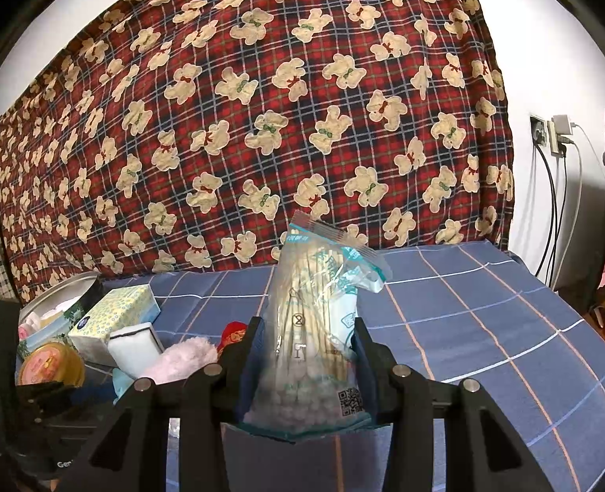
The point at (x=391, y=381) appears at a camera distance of 69 mm.
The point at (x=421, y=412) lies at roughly 50 mm from the camera.
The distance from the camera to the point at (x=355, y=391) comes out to 81 mm.
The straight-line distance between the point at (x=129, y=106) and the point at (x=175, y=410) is 506 mm.
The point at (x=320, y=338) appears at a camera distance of 95 mm.
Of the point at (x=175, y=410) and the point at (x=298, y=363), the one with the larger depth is the point at (x=298, y=363).
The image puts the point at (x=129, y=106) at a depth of 317 mm.
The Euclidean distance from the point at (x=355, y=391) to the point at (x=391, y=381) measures 20 mm.
